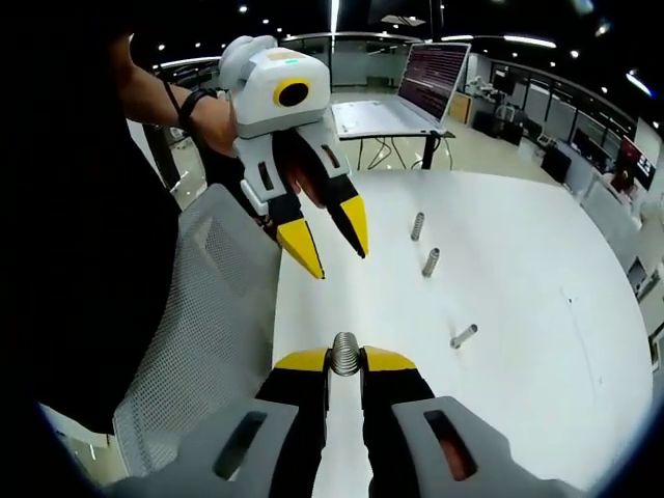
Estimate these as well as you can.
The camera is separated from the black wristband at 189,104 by sixteen centimetres.
